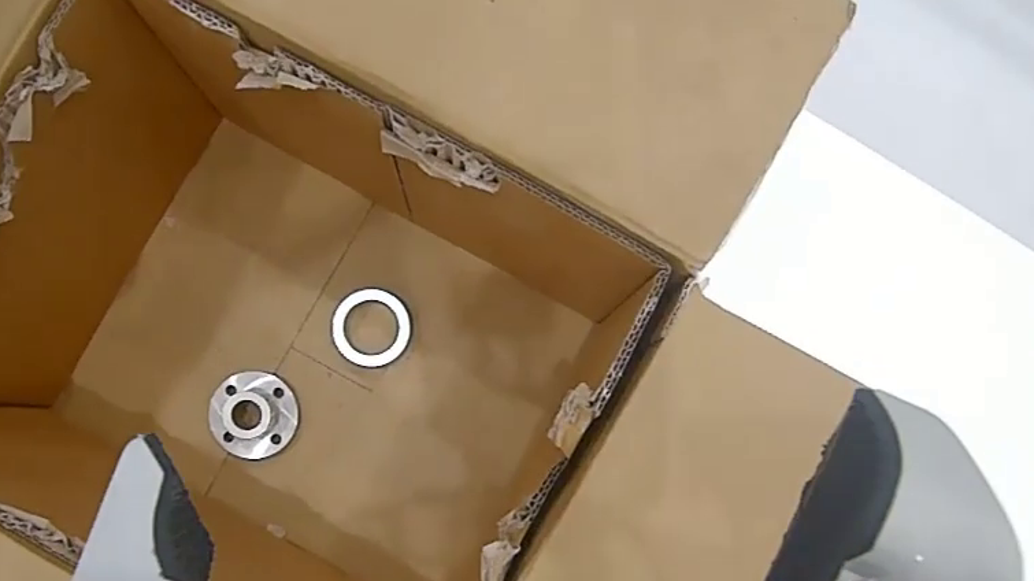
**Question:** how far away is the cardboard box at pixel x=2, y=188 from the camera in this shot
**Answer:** approx. 30.5 cm

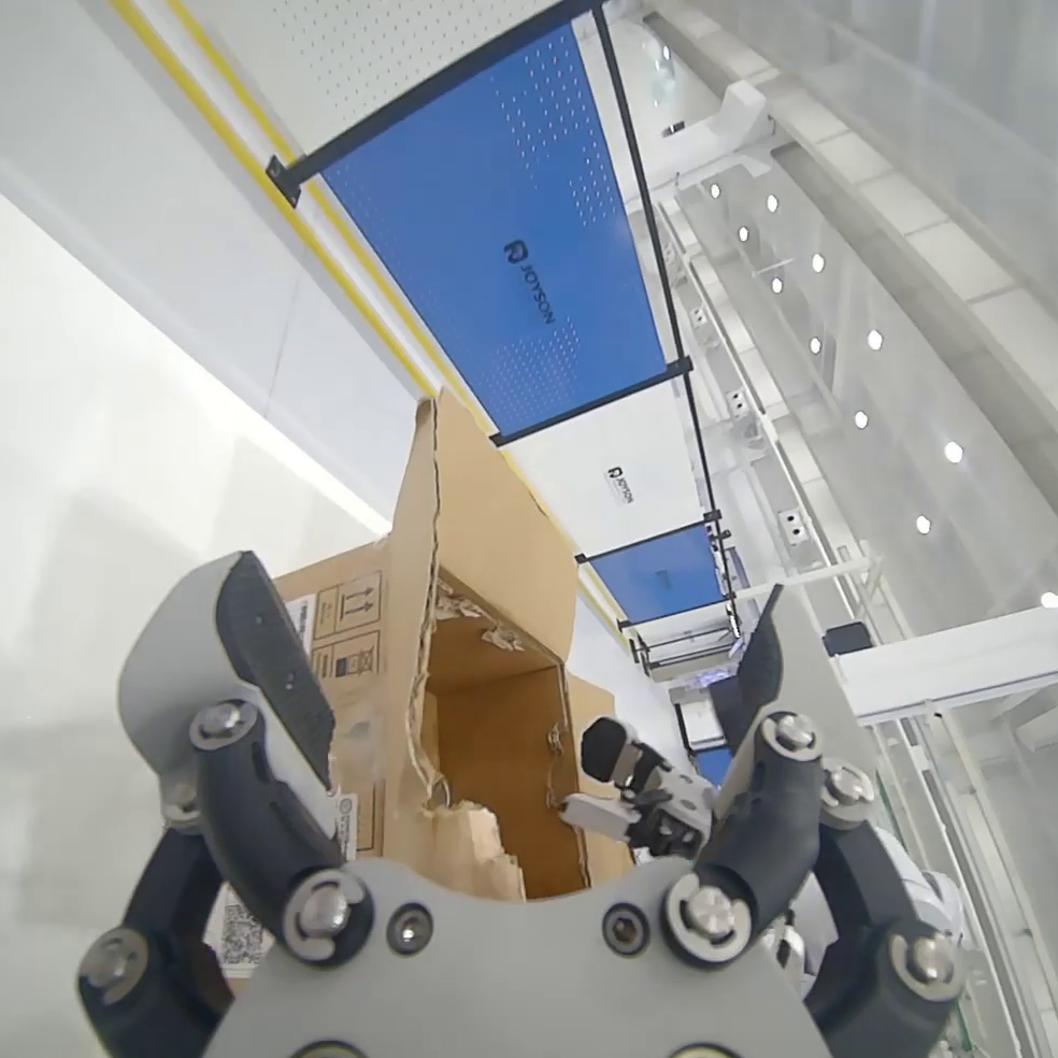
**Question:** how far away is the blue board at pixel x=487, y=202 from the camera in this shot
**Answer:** approx. 183.4 cm

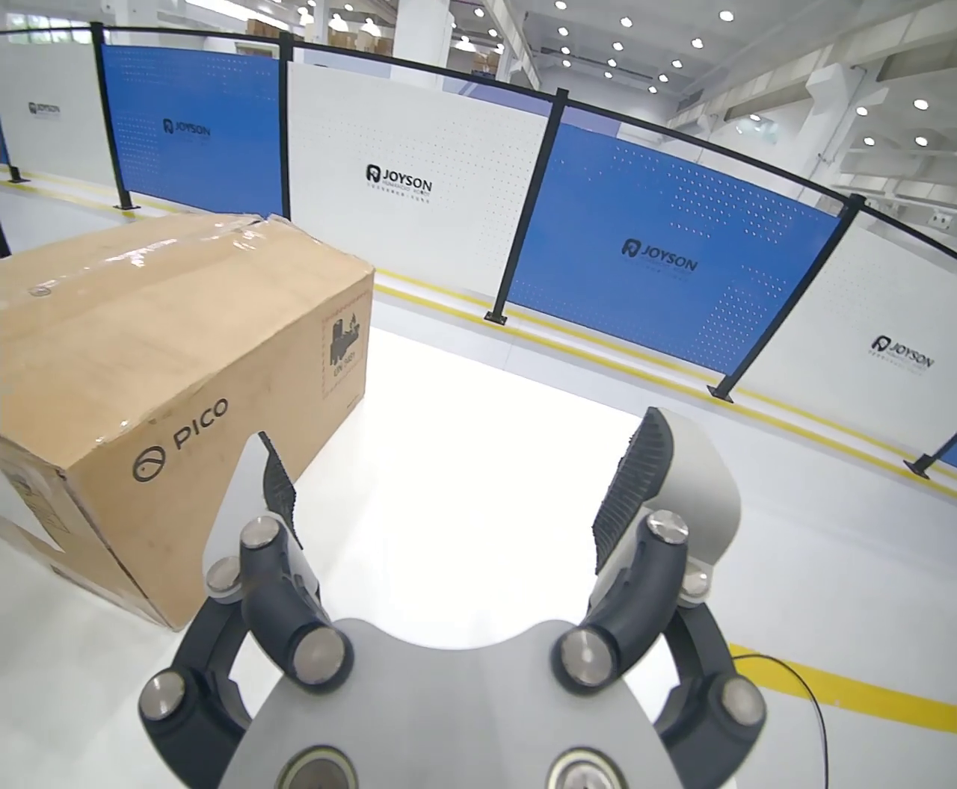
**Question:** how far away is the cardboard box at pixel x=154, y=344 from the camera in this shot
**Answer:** approx. 20.2 cm

